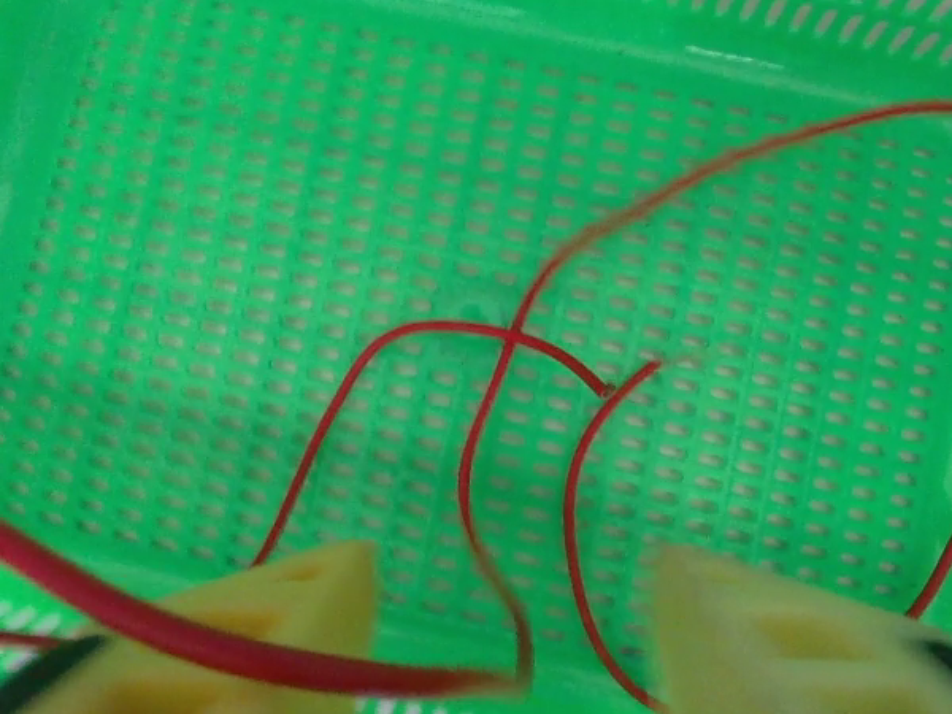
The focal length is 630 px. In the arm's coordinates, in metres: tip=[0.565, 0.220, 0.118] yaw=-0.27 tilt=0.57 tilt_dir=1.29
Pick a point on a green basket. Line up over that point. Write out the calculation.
Green basket: at (192, 159)
Where the gripper would land: (508, 495)
Offset right in the image ≈ -0.098 m
Offset up in the image ≈ 0.100 m
Image right, in the arm's axes = (cos(yaw), sin(yaw)) = (cos(-0.27), sin(-0.27)) = (0.964, -0.267)
Image up, in the arm's axes = (-sin(yaw), cos(yaw)) = (0.267, 0.964)
Move = offset right · image right + offset up · image up = -0.098 · (0.964, -0.267) + 0.100 · (0.267, 0.964) = (-0.068, 0.123) m
New position = tip + move = (0.565, 0.220) + (-0.068, 0.123) = (0.497, 0.343) m
Distance to move = √((-0.068)² + 0.123²) = 0.141 m
Lined up already (within 0.02 m)? 0.141 ≥ 0.02, so no
